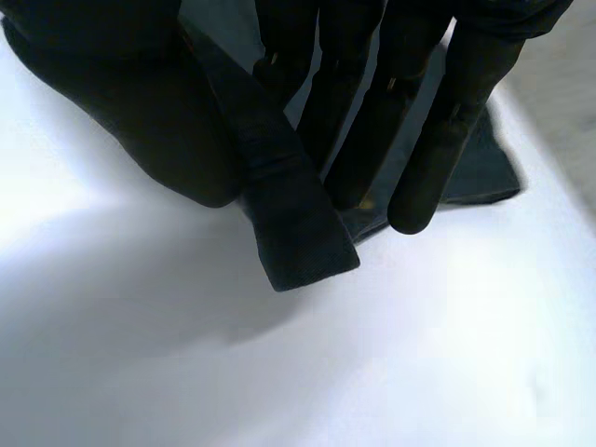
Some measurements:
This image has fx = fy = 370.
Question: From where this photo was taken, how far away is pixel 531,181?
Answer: Roughly 0.454 meters.

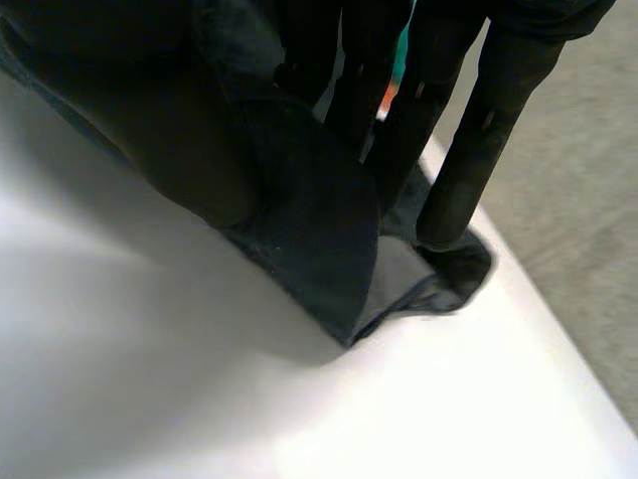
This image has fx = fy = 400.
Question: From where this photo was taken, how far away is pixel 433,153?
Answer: Roughly 0.643 meters.

